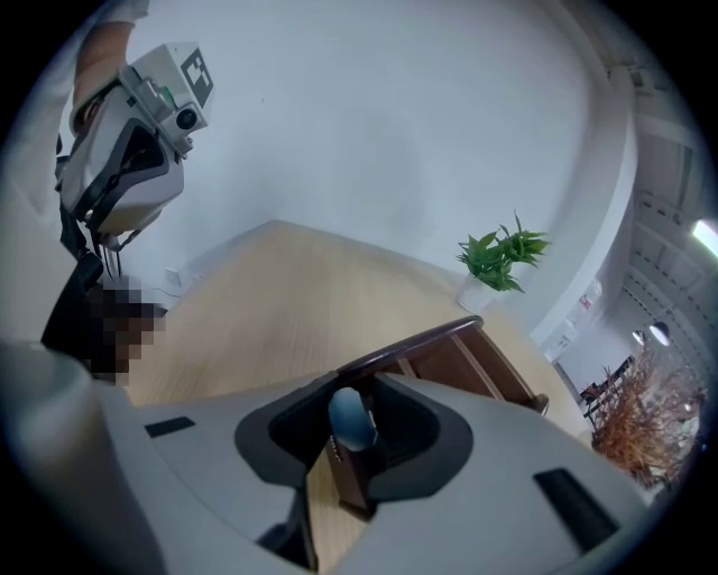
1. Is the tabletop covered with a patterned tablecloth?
No, it's bare.
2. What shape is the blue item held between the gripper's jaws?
It has a rounded, oval shape.
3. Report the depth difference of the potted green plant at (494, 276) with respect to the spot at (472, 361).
25.0cm
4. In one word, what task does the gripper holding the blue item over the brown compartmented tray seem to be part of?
Sorting
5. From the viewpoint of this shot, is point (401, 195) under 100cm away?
Yes
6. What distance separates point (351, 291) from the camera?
32.9cm
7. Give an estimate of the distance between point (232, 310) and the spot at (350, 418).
20.8cm
